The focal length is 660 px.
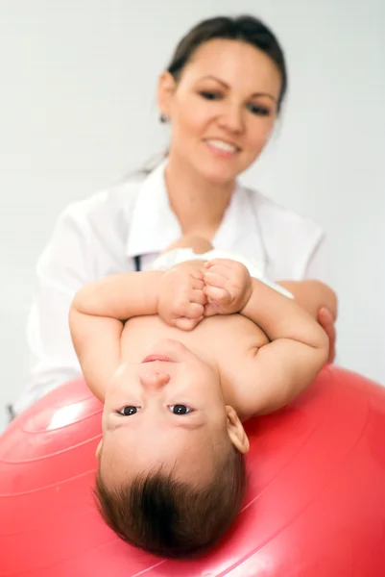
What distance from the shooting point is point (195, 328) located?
887mm

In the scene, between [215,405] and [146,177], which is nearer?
[215,405]

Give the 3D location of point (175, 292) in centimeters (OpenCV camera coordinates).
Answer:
(-2, 1, 87)

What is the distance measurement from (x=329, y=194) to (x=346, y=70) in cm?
40

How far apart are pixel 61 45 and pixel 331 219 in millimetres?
1007

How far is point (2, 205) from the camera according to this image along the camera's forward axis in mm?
2039

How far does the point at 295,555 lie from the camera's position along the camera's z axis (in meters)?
0.69

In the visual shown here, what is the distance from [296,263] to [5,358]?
1021 mm

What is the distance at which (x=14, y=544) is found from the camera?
0.76 meters

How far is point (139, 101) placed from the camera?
6.89 feet

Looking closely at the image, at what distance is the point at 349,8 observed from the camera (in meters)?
2.14

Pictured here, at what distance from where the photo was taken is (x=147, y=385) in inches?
28.8

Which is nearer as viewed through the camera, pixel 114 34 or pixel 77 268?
pixel 77 268

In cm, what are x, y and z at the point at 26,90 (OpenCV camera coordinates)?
(-51, -60, 202)

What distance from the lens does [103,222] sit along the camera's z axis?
1424 millimetres

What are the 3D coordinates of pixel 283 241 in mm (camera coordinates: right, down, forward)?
(208, -106, 1509)

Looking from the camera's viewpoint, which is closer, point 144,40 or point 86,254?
point 86,254

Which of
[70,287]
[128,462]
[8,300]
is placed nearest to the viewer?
[128,462]

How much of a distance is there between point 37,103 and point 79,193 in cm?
30

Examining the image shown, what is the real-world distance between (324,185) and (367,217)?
18 cm

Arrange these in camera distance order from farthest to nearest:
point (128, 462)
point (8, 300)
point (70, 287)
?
1. point (8, 300)
2. point (70, 287)
3. point (128, 462)

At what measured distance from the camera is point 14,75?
6.57 feet

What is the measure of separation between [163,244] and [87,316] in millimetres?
472
